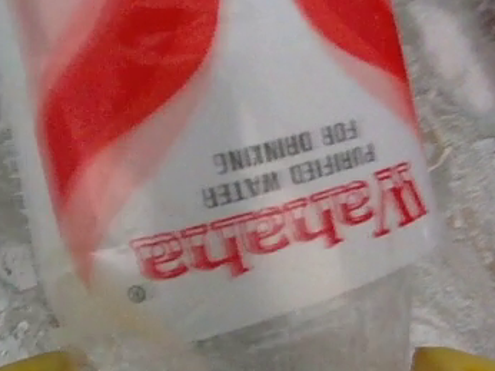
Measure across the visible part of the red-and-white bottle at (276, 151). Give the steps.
Physical size ~ 5.4 cm
Opposite edges: (26, 207), (415, 121)
Apparent size = sqrt((415 - 26)**2 + (207 - 121)**2) = 398 px
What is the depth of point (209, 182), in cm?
6.6
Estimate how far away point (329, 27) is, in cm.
6.9
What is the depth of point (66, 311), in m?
0.07
